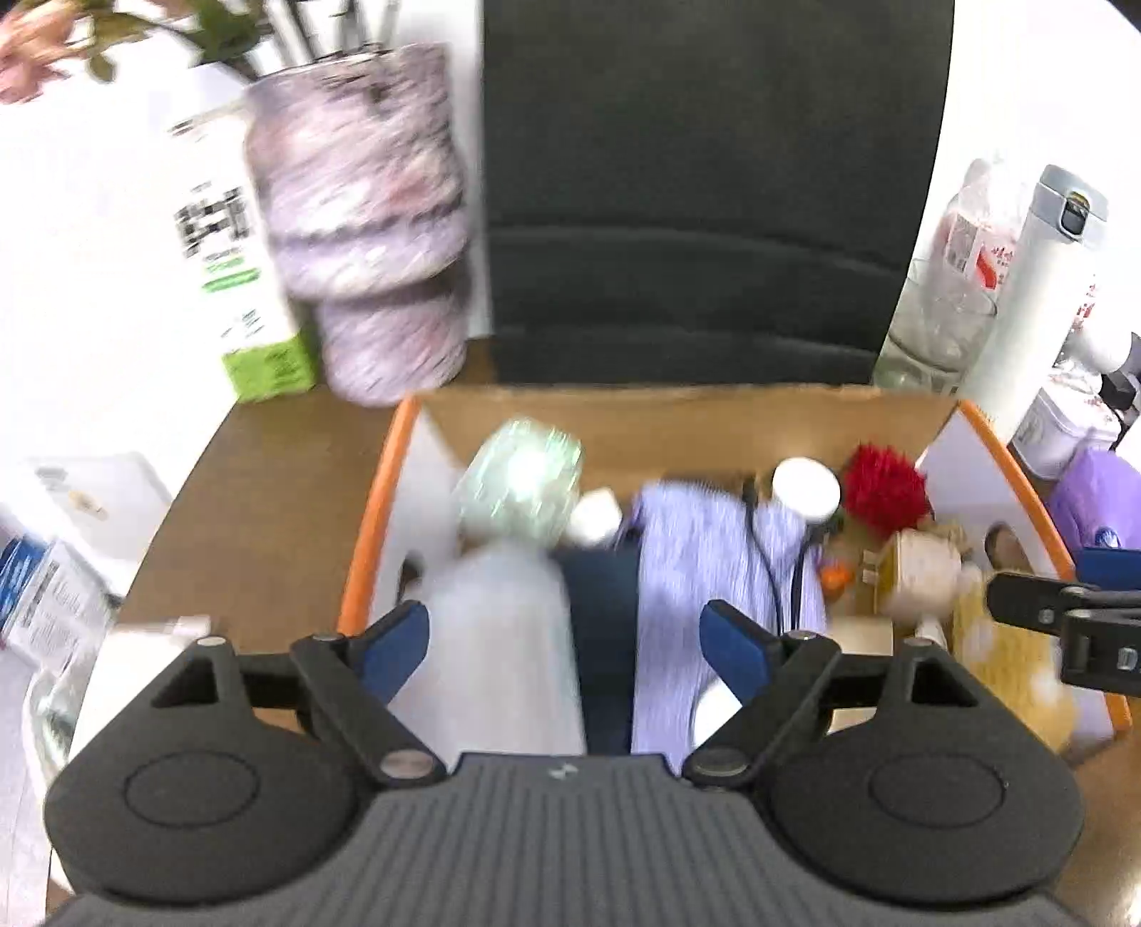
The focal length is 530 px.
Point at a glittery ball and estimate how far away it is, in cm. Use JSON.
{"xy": [520, 484], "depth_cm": 23.1}
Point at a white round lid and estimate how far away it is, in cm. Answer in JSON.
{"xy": [806, 490], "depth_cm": 27.7}
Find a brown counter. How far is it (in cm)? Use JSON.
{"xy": [271, 484], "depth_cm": 31.1}
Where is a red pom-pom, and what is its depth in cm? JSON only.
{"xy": [885, 490], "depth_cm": 25.9}
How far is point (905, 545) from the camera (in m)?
0.230
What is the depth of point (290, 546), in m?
0.277
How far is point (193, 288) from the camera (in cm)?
29.4
